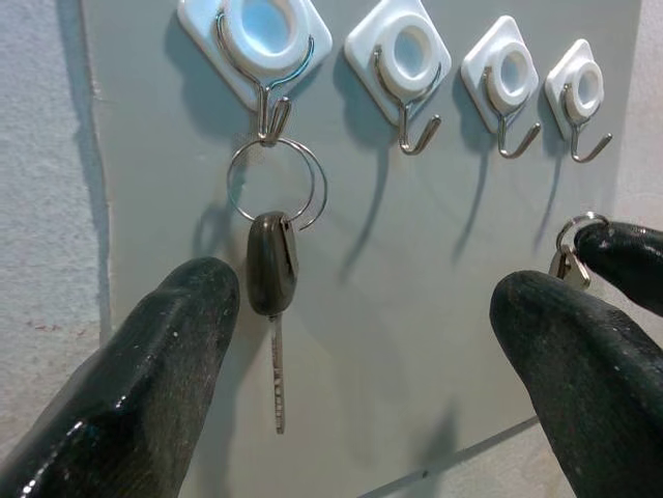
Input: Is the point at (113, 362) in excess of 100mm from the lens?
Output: no
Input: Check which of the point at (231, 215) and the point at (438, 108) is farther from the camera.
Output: the point at (438, 108)
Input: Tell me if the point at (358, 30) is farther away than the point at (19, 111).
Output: yes
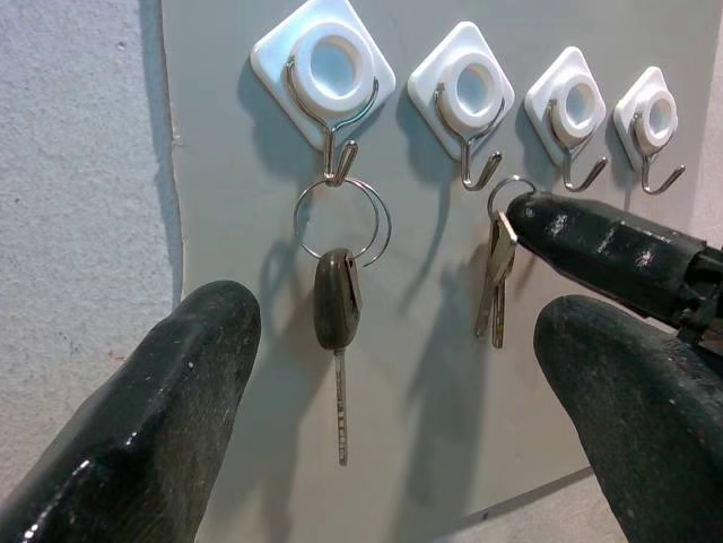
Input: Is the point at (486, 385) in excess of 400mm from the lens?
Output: no
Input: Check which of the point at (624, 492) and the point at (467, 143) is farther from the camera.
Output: the point at (467, 143)
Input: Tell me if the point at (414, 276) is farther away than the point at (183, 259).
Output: yes
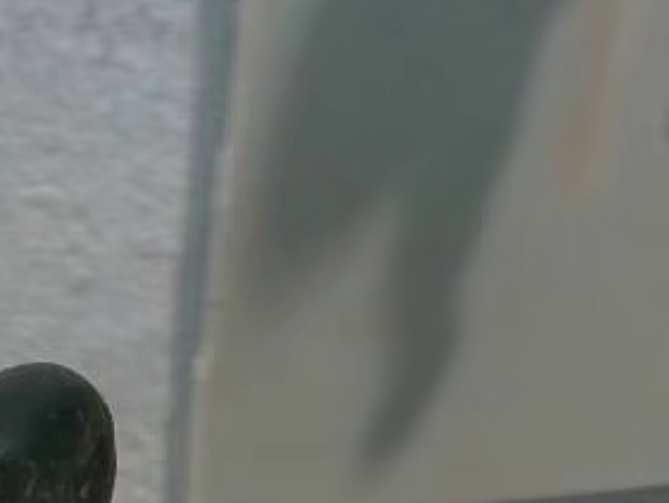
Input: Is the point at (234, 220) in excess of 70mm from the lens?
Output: yes
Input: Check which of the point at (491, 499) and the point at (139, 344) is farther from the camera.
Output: the point at (491, 499)
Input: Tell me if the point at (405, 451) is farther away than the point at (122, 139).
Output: yes
